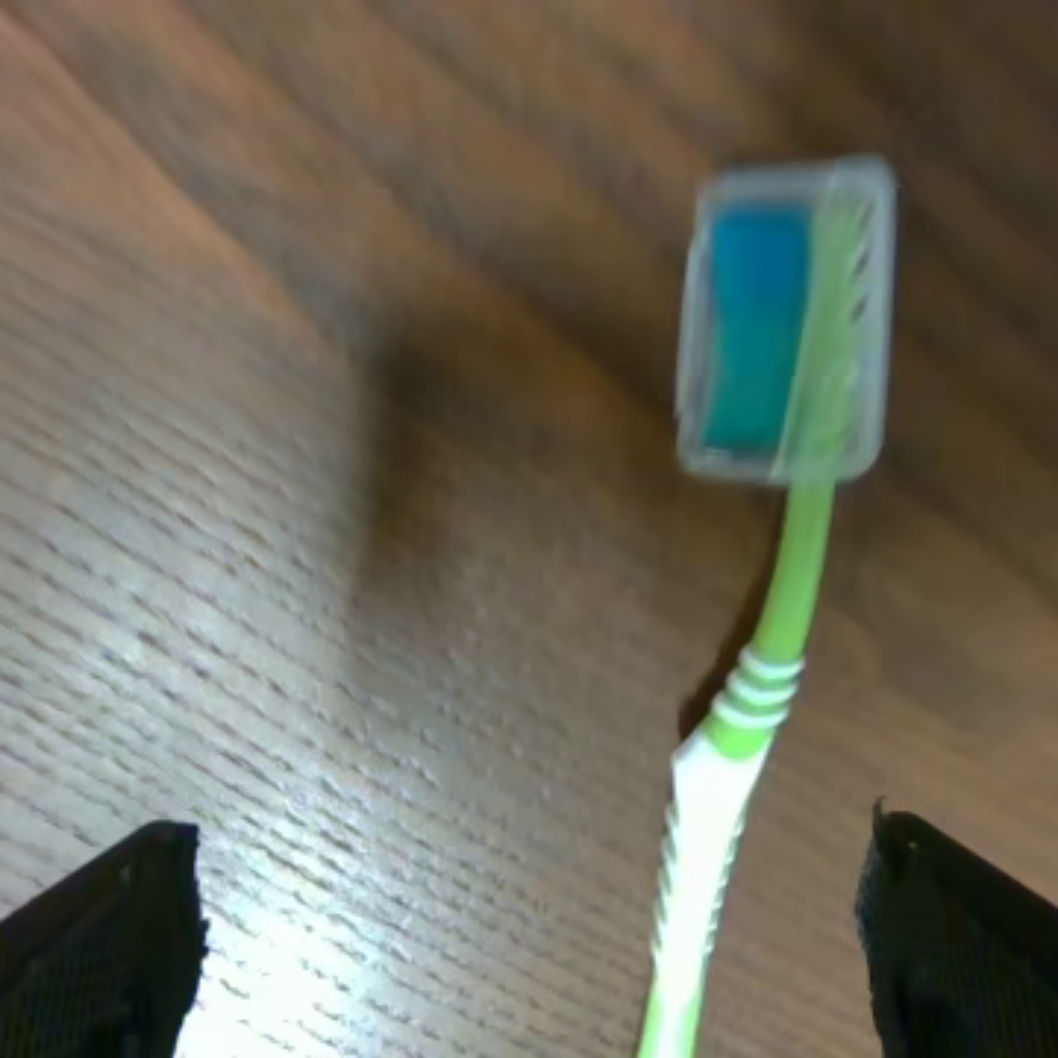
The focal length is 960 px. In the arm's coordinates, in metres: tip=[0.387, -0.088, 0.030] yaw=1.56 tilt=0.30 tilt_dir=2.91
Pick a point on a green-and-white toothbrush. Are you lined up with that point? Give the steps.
Green-and-white toothbrush: pixel (794, 224)
Going straight down, the gripper lands at: (487, 727)
Gap right in the picture ≈ 0.034 m
Gap up in the picture ≈ 0.066 m
Picture right, in the arm's axes = (cos(yaw), sin(yaw)) = (cos(1.56), sin(1.56)) = (0.011, 1.000)
Picture up, in the arm's axes = (-sin(yaw), cos(yaw)) = (-1.000, 0.011)
Move = gap right * picture right + gap up * picture up = 0.034 * (0.011, 1.000) + 0.066 * (-1.000, 0.011) = (-0.066, 0.035) m
New position = tip + move = (0.387, -0.088) + (-0.066, 0.035) = (0.321, -0.053) m
Distance to move = sqrt((-0.066)^2 + 0.035^2) = 0.075 m
Lined up (within 0.02 m)? 0.075 >= 0.02, so no
